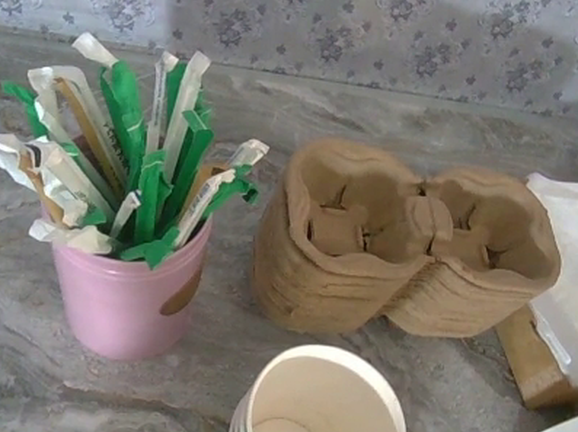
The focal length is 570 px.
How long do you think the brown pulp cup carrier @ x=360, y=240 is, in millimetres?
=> About 223 millimetres.
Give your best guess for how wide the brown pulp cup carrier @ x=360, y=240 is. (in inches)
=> About 5 inches.
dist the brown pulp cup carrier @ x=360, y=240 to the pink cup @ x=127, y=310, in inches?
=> About 7 inches.
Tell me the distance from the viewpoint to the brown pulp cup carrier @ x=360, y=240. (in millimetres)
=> About 427 millimetres.
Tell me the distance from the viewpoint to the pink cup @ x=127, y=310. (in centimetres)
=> About 38 centimetres.
